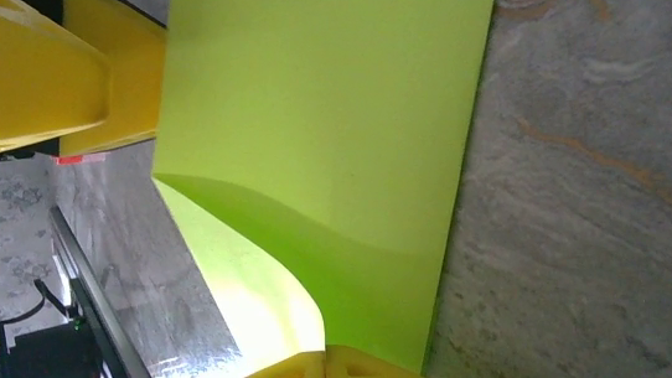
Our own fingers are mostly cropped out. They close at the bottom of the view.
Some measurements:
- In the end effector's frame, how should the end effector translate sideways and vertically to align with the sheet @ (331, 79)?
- Right 0.2 cm, up 4.8 cm.
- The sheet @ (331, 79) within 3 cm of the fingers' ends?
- No.
